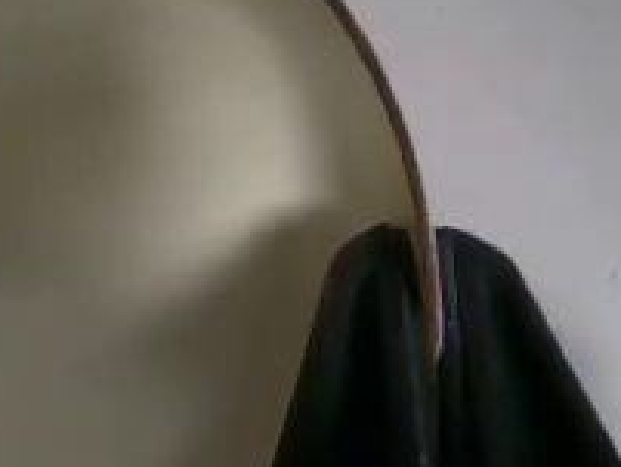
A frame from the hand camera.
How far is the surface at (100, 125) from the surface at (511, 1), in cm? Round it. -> Around 7 cm
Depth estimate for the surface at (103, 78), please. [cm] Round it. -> Around 17 cm
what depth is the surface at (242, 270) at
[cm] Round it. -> Around 16 cm
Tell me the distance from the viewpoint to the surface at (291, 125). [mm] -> Around 157 mm
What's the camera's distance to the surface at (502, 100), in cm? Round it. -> Around 17 cm
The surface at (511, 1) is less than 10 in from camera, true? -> Yes
